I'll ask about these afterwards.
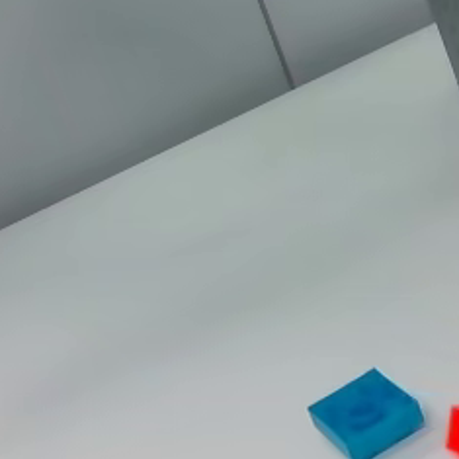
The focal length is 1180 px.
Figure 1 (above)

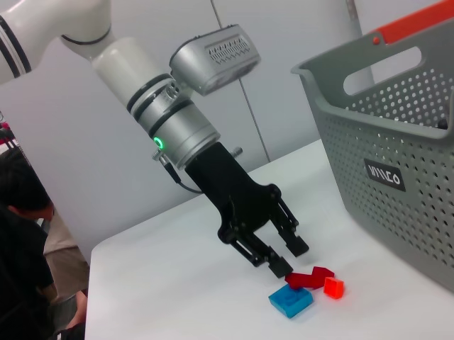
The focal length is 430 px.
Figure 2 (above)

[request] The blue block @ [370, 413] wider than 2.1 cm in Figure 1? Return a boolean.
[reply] True
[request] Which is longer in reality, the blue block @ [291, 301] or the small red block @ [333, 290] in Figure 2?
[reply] The blue block
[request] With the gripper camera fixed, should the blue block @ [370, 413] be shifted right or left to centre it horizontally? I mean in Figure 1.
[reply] Left
